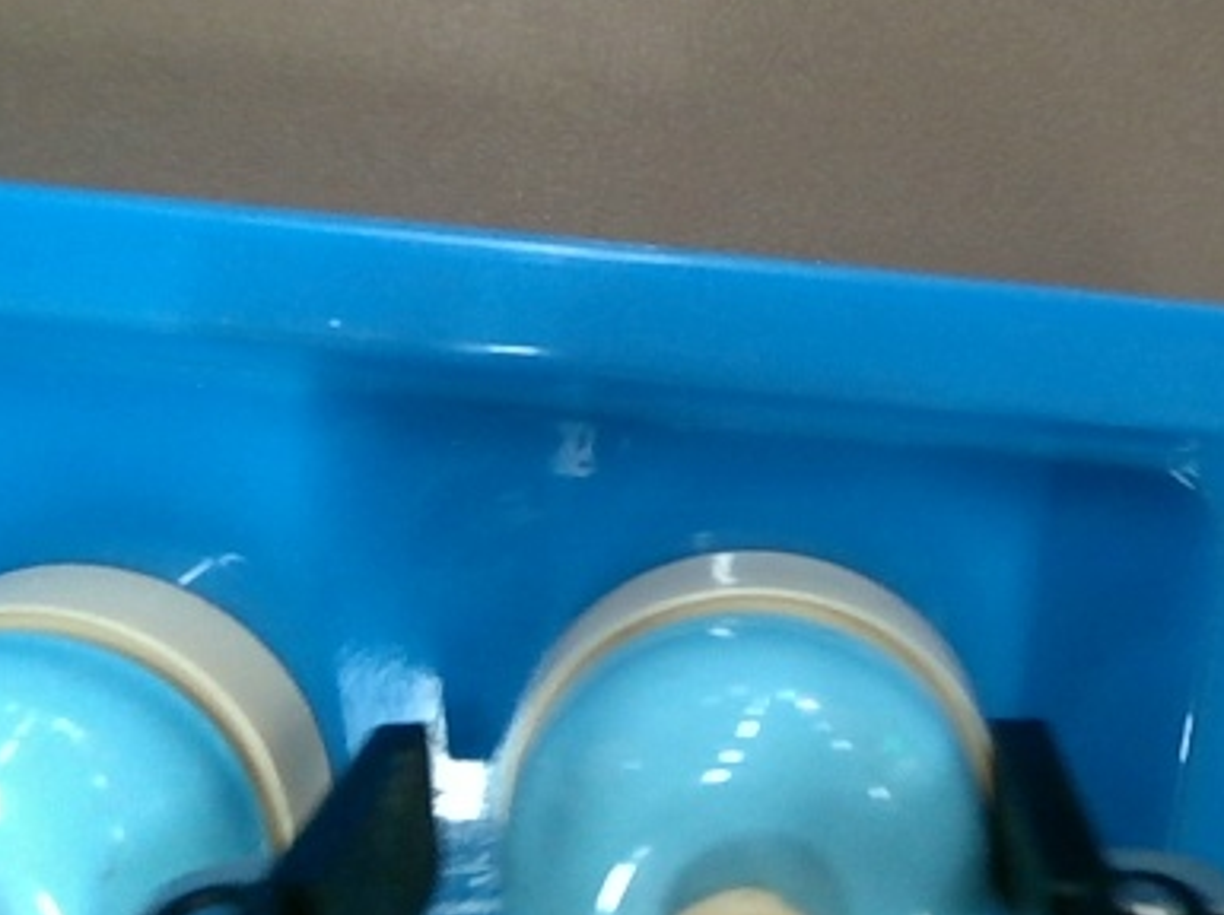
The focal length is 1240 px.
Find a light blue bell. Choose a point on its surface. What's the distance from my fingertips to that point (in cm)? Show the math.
Where the fingertips would meet: pixel (707, 764), depth ≈ 16.4 cm
Light blue bell: pixel (735, 757), depth ≈ 12.6 cm
Ahead = object depth - fingertip depth = 12.6 - 16.4 = -3.8 cm
Right of the fingertips ≈ 0.5 cm
Down from the fingertips ≈ -1.5 cm
Total distance = sqrt(ahead^2 + right^2 + down^2) = sqrt((-3.8)^2 + 0.5^2 + (-1.5)^2) = 4.1 cm
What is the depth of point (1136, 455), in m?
0.160
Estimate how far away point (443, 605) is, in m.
0.163
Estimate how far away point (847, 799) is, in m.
0.126
